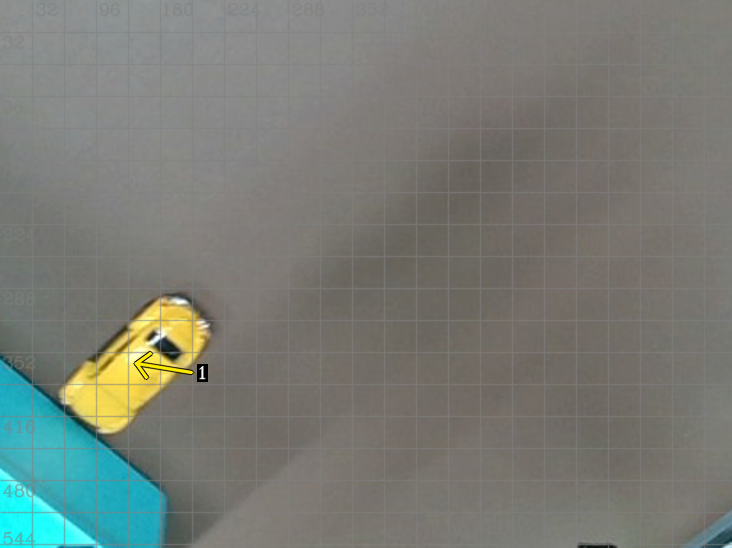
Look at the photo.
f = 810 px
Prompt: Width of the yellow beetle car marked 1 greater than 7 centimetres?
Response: no

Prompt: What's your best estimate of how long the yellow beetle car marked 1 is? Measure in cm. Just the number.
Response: 10.7

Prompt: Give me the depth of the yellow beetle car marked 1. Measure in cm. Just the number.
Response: 52.2

